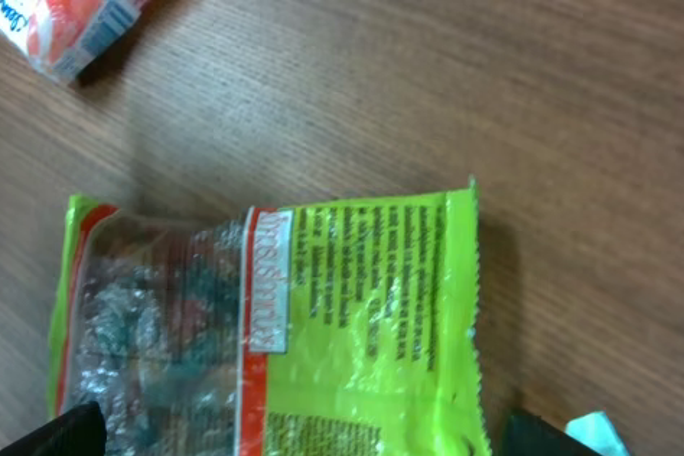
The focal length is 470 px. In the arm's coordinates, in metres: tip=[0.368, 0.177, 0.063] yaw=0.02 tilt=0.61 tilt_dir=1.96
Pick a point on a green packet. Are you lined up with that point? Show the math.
Green packet: pixel (295, 310)
Spot straight below the gripper: (337, 398)
Gap right in the image ~ -0.012 m
Gap up in the image ~ 0.025 m
Image right, in the arm's axes = (cos(yaw), sin(yaw)) = (cos(0.02), sin(0.02)) = (1.000, 0.020)
Image up, in the arm's axes = (-sin(yaw), cos(yaw)) = (-0.020, 1.000)
Move = gap right * image right + gap up * image up = -0.012 * (1.000, 0.020) + 0.025 * (-0.020, 1.000) = (-0.013, 0.025) m
New position = tip + move = (0.368, 0.177) + (-0.013, 0.025) = (0.355, 0.202) m
Distance to move = sqrt((-0.013)**2 + 0.025**2) = 0.028 m
Lined up (within 0.02 m)? 0.028 >= 0.02, so no
